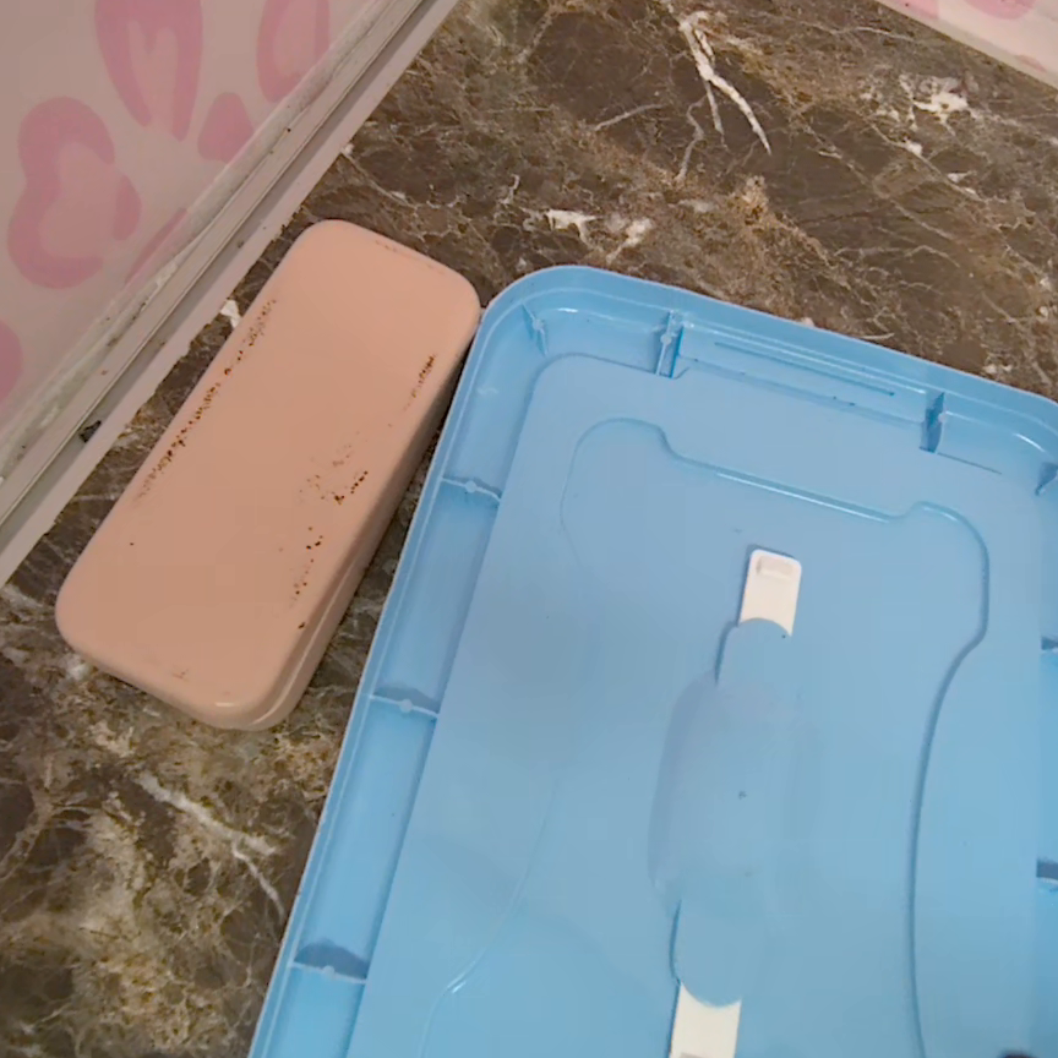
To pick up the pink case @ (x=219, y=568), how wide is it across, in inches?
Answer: 2.8 inches
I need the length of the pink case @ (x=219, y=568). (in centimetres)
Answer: 16.3 centimetres
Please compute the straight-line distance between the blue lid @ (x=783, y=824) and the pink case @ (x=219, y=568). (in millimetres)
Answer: 188 millimetres
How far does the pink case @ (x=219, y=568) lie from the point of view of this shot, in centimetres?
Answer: 24.5 centimetres
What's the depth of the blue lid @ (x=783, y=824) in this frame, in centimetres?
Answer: 26.4 centimetres
